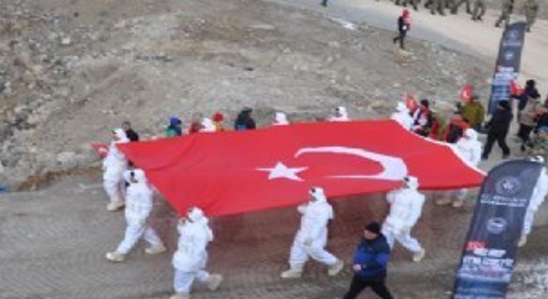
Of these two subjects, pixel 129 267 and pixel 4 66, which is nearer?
pixel 129 267

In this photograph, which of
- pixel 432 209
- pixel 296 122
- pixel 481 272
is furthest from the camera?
pixel 296 122

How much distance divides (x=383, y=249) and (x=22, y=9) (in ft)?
50.1

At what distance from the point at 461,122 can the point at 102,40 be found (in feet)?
31.8

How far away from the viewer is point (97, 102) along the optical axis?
64.2 feet

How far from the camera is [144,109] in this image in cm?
1906

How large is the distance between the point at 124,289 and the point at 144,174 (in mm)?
1653

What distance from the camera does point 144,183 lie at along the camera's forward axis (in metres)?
13.0

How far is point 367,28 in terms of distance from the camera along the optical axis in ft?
83.5

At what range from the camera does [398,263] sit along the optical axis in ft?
44.5

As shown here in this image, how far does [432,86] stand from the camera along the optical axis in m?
21.7

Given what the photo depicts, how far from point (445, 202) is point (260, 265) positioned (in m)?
4.06

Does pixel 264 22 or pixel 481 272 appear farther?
pixel 264 22

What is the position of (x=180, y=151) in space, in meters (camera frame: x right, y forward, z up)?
(-1.41, 14.49, -0.03)

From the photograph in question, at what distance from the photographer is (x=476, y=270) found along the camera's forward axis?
10845 millimetres

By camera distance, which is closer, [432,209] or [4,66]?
[432,209]

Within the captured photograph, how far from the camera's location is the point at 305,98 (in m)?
19.8

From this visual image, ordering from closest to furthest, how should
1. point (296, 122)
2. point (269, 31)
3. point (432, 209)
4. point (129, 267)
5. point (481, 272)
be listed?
point (481, 272), point (129, 267), point (432, 209), point (296, 122), point (269, 31)

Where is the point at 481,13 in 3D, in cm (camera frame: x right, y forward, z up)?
(646, 2911, 423)

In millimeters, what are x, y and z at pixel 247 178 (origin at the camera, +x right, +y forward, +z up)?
(-372, 13600, -417)

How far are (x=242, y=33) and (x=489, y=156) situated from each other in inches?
302

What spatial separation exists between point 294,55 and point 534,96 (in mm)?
5831

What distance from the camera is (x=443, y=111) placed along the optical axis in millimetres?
20462
